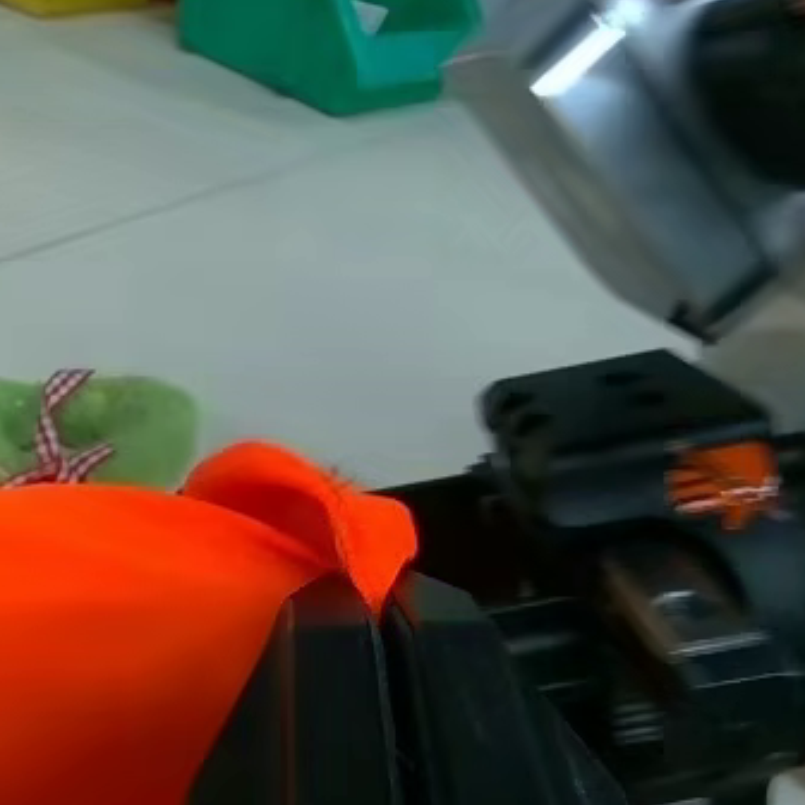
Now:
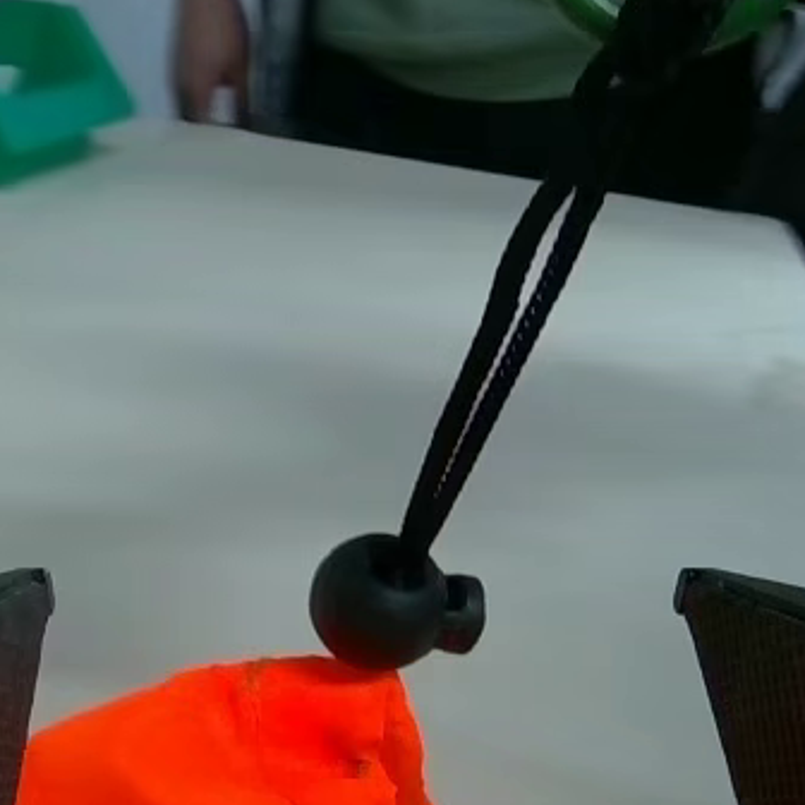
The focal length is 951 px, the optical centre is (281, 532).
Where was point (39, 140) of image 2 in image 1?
[391, 79]
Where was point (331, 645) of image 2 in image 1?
moved
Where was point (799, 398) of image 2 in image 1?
out of view
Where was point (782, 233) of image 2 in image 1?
out of view
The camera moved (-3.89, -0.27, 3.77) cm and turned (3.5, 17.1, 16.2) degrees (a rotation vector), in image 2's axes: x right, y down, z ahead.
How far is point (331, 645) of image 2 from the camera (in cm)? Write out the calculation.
Same point in image 1: it moved, so can't triangulate
Depth ≈ 11.2 cm
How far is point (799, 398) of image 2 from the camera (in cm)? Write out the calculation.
Same point in image 1: out of view, so can't triangulate
Depth ≈ 37.4 cm
